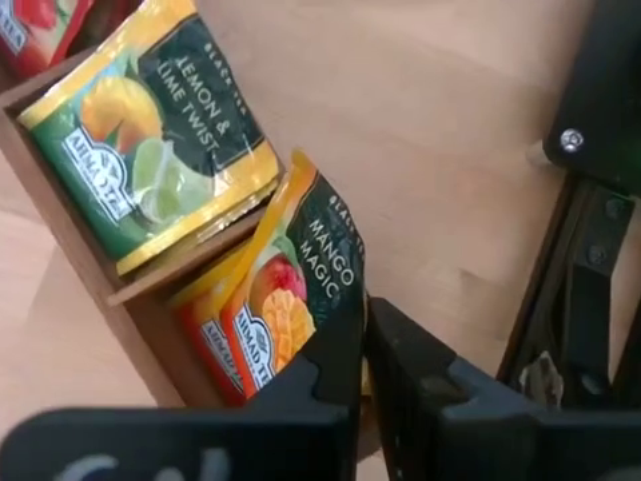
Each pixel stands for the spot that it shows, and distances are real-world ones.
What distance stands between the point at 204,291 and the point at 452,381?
4.50 inches

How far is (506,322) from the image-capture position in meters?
0.203

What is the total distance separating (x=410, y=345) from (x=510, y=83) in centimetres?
17.6

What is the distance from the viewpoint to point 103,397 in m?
0.192

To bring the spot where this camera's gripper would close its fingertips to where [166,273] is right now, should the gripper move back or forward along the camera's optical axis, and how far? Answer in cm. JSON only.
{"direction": "forward", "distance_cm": 3.7}

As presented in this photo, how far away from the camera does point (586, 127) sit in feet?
0.583

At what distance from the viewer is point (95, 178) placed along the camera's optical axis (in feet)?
0.481

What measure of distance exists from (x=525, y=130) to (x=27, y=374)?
25.3 centimetres

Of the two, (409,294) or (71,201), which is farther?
(409,294)

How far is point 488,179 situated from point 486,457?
177mm

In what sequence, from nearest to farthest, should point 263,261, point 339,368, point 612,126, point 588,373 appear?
point 339,368
point 263,261
point 588,373
point 612,126

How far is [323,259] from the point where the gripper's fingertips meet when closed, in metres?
0.024

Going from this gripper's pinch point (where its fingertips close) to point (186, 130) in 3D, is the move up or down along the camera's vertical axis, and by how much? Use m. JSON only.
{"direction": "up", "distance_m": 0.053}

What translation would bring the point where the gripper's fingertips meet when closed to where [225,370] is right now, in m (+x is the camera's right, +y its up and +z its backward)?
(-0.046, -0.029, -0.048)

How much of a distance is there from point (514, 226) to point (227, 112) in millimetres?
144

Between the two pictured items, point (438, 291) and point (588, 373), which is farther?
point (438, 291)

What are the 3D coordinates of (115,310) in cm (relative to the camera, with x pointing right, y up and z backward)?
(-6.9, -2.4, -14.6)

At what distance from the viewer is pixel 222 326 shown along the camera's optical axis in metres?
0.151

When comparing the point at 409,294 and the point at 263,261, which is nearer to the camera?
the point at 263,261

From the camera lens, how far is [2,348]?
0.190 metres

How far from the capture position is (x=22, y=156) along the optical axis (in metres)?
0.146

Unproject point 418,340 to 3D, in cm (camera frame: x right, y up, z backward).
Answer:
(1.7, -1.8, -7.6)

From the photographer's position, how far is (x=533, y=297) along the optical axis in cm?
19.6

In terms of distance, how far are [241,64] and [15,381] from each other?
0.173 meters

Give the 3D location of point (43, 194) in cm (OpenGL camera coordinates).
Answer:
(-9.3, 1.6, -14.6)

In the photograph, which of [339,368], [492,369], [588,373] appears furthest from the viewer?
[492,369]

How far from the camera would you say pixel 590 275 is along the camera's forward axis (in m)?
0.177
